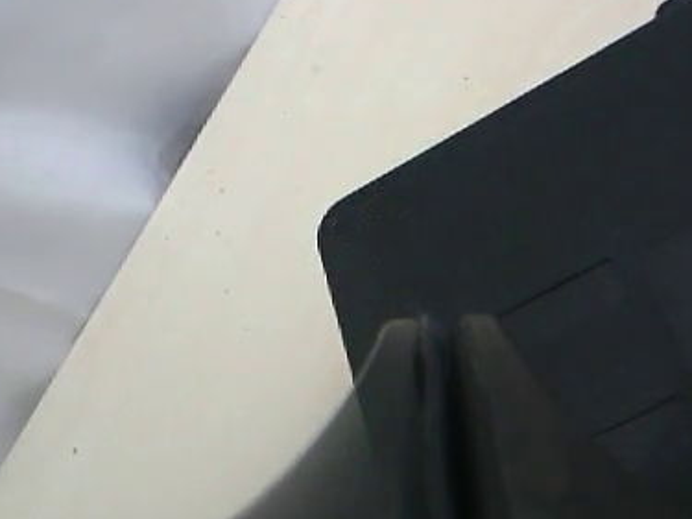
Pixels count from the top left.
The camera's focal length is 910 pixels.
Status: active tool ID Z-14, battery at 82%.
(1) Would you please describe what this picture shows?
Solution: A flat black object with a rounded corner and thin straight lines on it rests on a cream surface, with whitish material at the upper left and blurry gripper fingers at the bottom.
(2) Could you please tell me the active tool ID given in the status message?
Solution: Z-14
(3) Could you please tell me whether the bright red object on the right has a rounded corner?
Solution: It does, but the object is black.
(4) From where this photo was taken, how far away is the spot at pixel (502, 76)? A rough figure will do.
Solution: 0.34 m
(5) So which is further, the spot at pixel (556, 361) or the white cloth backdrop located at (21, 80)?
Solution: the white cloth backdrop located at (21, 80)
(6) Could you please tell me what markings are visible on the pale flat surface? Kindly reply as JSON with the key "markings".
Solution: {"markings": "small dark specks"}
